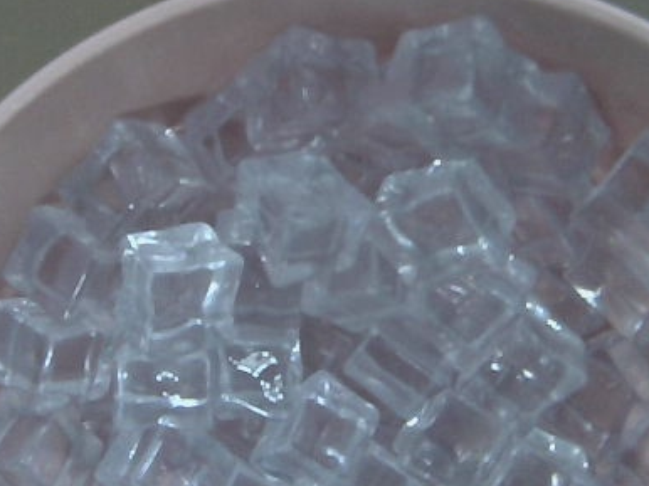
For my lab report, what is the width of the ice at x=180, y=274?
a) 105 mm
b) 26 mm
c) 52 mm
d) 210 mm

b

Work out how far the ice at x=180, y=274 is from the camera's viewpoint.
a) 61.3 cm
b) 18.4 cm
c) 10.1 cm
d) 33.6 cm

b

